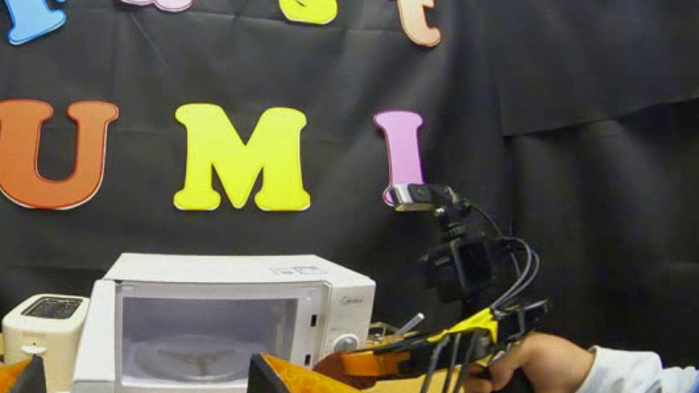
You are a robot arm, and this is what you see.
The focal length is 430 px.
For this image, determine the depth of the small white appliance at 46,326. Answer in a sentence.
The camera is 43.4 centimetres from the small white appliance at 46,326.
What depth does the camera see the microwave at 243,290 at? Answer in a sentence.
It's roughly 53.5 centimetres from the lens.
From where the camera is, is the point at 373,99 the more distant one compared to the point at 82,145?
Yep.
